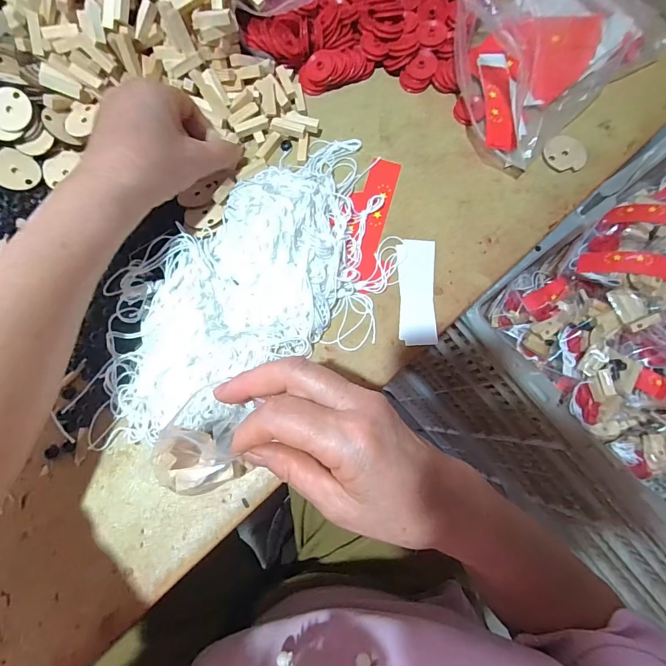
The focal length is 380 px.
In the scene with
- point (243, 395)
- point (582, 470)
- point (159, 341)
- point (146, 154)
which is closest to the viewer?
point (243, 395)

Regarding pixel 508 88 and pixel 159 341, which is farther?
pixel 508 88

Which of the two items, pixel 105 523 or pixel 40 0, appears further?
pixel 40 0

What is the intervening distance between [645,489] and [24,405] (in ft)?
1.995

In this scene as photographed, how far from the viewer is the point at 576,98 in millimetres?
352

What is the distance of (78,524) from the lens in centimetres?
28.1

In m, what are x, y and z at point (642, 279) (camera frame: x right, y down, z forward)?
(0.327, -0.057, 0.402)

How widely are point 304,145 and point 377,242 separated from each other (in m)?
0.111

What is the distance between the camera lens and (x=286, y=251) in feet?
0.942

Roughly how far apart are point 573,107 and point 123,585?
54.6cm

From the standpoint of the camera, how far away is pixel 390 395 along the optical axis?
108.0 cm

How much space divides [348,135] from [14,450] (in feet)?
1.148

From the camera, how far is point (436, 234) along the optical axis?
13.22 inches

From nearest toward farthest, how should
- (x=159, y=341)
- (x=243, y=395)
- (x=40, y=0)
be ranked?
(x=243, y=395) < (x=159, y=341) < (x=40, y=0)

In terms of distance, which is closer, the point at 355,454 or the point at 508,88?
the point at 355,454

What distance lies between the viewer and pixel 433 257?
1.081 ft

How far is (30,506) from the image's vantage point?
0.930ft

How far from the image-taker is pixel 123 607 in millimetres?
268

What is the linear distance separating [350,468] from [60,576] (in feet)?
0.819

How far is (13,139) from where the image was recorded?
12.70 inches

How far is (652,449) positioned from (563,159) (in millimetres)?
361

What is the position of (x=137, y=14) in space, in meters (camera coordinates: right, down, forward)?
(-0.163, -0.266, 0.317)

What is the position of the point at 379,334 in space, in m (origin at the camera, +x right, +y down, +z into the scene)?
(0.039, 0.001, 0.317)
